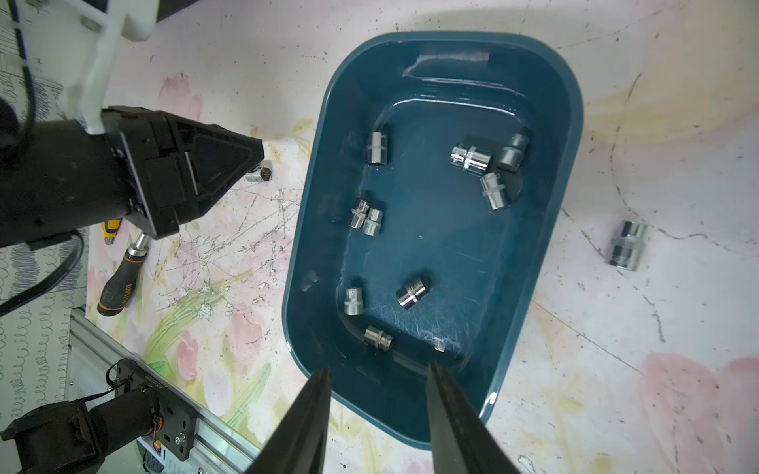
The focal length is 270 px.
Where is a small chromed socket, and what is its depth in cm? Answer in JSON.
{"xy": [378, 338], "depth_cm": 24.0}
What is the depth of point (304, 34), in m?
0.286
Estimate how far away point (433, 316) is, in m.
0.234
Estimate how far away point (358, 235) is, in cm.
26.1
